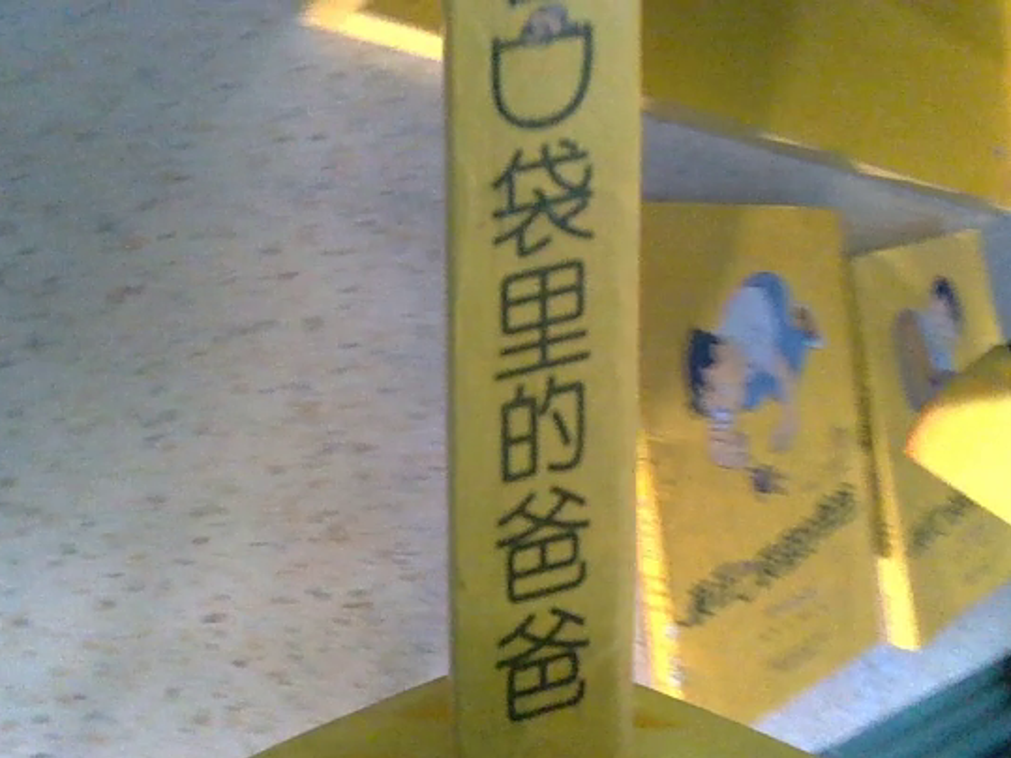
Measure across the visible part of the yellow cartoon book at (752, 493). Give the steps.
Real size: about 20.9 cm
Edges: (734, 206), (766, 710)
Size in pixels = sqrt((766 - 734)^2 + (710 - 206)^2) = 505 px
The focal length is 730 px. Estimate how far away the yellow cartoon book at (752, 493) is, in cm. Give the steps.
Distance = focal length * real size / size in pixels = 730 * 20.9 / 505 = 30.2 cm
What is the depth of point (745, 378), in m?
0.300
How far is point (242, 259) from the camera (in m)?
0.192
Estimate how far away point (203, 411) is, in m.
0.185
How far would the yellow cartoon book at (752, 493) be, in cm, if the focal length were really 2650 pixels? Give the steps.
Distance = focal length * real size / size in pixels = 2650 * 20.9 / 505 = 109.7 cm
